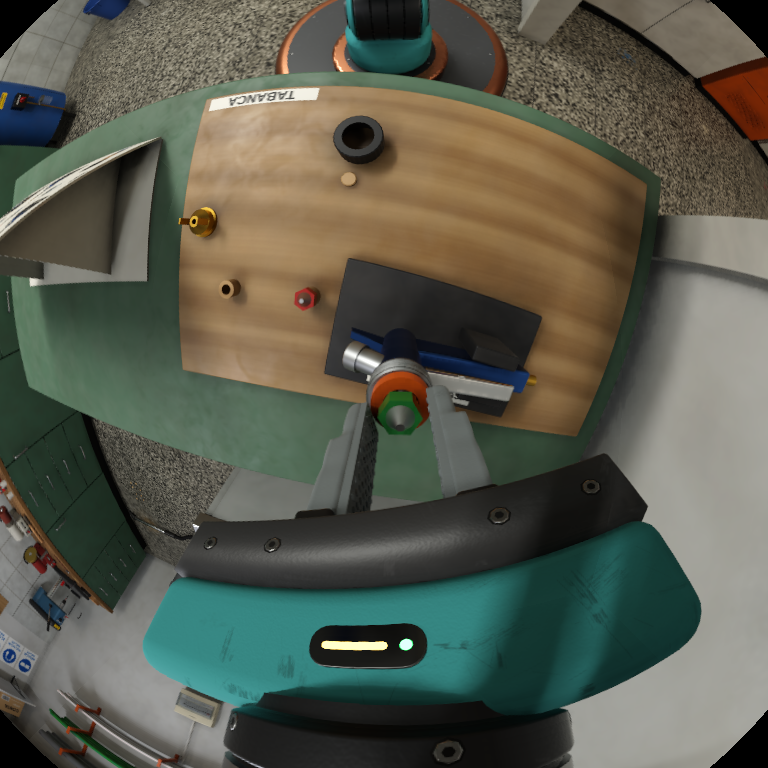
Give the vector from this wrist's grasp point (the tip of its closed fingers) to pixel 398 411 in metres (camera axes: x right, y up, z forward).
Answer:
(-0.002, 0.001, -0.012)

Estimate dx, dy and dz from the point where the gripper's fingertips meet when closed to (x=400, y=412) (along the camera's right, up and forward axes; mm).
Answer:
(-1, 1, -13)

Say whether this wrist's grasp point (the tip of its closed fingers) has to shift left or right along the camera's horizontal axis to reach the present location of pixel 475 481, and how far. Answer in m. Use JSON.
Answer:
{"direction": "right", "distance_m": 0.017}

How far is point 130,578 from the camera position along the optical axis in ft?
5.42

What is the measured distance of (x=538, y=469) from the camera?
378 millimetres

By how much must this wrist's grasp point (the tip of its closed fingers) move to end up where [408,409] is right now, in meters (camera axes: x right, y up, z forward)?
(0.003, 0.002, -0.011)

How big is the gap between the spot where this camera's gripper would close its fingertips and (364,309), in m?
0.15

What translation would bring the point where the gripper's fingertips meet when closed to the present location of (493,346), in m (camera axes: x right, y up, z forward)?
(0.082, 0.045, 0.087)

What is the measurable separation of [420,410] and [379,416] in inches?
0.81

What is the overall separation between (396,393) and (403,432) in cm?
1.9

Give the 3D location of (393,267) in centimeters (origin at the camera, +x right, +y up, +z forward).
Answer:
(0.9, 11.1, 27.4)

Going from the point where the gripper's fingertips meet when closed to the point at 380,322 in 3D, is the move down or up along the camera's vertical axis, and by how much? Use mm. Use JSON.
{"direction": "up", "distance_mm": 72}

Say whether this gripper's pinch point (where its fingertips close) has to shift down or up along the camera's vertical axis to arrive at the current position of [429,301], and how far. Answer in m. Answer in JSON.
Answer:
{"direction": "up", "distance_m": 0.091}

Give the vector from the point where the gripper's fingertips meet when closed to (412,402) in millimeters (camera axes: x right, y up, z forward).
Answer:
(5, 5, -12)

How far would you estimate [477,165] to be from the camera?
8.93 inches

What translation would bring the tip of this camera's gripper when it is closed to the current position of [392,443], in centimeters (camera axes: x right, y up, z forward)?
(0.2, -5.9, 21.6)

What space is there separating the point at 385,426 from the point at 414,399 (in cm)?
1.9

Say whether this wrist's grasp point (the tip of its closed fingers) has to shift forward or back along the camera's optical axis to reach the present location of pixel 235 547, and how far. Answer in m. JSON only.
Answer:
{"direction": "back", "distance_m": 0.091}

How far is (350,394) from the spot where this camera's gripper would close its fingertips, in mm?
184

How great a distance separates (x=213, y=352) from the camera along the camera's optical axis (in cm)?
31.7
